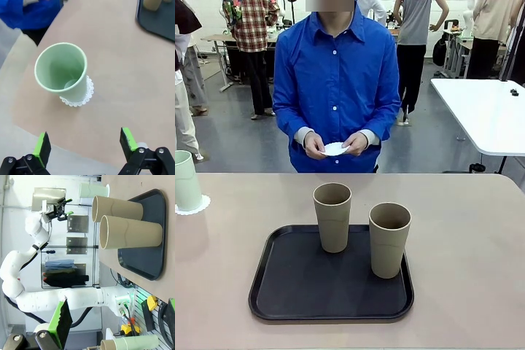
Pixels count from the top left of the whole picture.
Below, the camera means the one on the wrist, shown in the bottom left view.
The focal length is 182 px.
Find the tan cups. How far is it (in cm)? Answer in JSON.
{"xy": [128, 234], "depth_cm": 43.6}
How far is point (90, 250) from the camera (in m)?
4.429
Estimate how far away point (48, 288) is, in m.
4.177
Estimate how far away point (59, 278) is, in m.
4.070
